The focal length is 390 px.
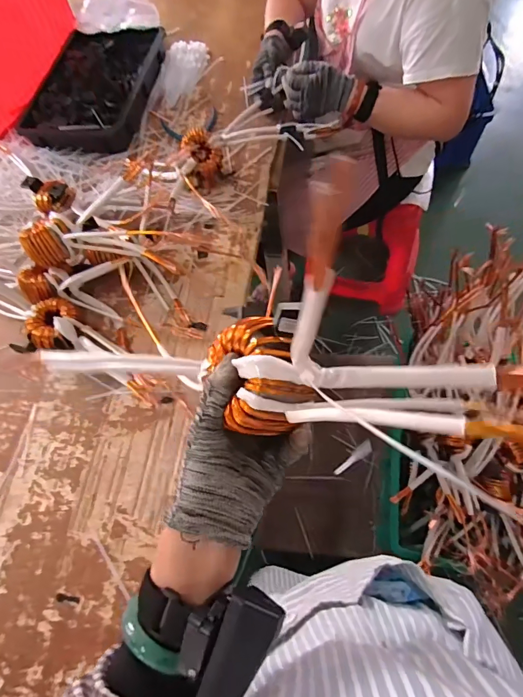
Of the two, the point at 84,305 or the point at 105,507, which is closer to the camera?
the point at 105,507

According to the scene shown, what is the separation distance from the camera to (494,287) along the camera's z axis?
820mm

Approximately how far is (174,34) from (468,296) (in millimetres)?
1001

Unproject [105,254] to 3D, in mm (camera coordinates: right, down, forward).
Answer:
(-265, -160, 659)

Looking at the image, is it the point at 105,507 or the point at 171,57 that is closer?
the point at 105,507

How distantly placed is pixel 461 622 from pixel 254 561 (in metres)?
0.906

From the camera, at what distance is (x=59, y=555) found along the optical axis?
1.768ft

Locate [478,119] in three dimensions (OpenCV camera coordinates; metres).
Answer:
(0.866, -0.918, 1.547)

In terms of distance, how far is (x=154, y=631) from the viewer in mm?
243

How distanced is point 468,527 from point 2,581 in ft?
2.668

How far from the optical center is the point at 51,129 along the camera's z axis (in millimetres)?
834

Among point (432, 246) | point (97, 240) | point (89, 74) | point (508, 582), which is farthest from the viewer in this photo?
point (432, 246)

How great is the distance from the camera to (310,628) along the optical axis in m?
0.347

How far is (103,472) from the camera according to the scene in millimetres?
573

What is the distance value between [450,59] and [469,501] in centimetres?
83.7

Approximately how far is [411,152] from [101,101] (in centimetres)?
71.2

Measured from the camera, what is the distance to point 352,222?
104.4 centimetres

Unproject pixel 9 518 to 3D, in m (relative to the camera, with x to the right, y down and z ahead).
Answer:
(-0.368, 0.249, 0.566)

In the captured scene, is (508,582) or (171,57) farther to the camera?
(171,57)

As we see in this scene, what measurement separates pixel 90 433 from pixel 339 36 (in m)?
0.916

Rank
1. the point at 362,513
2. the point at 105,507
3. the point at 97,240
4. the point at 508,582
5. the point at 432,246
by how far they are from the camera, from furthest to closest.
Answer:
the point at 432,246 → the point at 362,513 → the point at 508,582 → the point at 97,240 → the point at 105,507

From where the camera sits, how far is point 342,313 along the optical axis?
1415 millimetres

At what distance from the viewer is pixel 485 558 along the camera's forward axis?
0.730 m
